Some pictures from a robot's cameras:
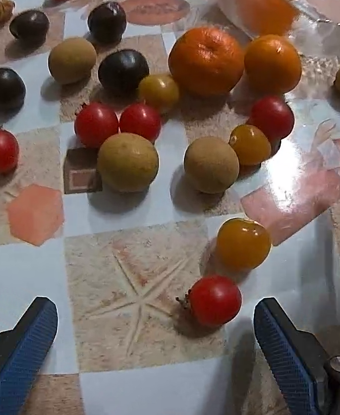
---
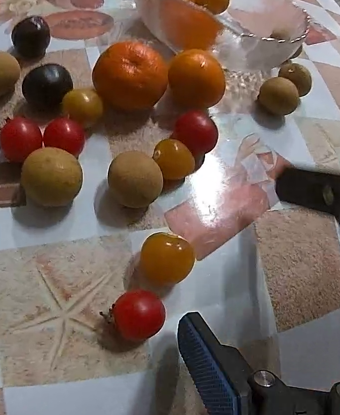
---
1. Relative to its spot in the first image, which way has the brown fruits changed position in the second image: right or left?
left
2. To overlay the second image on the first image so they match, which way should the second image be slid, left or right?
right
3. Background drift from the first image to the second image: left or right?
left
